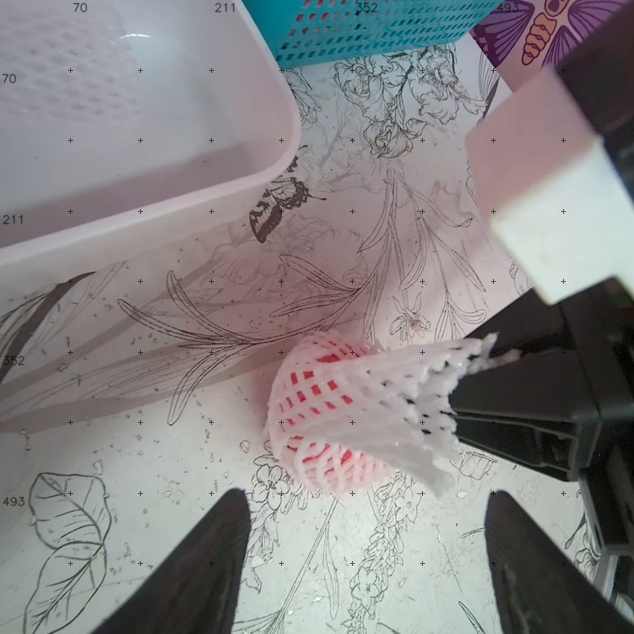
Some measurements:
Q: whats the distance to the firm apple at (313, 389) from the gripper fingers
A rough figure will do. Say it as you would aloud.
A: seven centimetres
